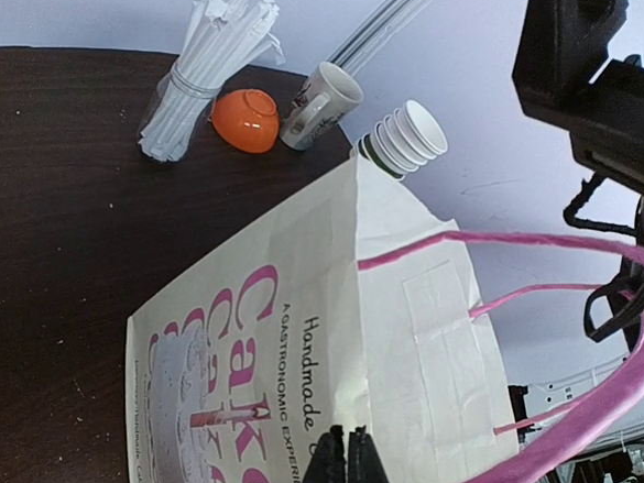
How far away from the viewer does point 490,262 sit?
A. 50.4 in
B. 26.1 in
B.
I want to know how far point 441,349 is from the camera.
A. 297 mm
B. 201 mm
B.
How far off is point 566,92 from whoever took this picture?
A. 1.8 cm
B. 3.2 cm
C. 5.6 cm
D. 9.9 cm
D.
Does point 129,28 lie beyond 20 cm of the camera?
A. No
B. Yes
B.
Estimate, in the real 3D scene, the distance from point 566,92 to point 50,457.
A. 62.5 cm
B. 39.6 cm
B.
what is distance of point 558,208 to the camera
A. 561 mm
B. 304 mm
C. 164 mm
A.
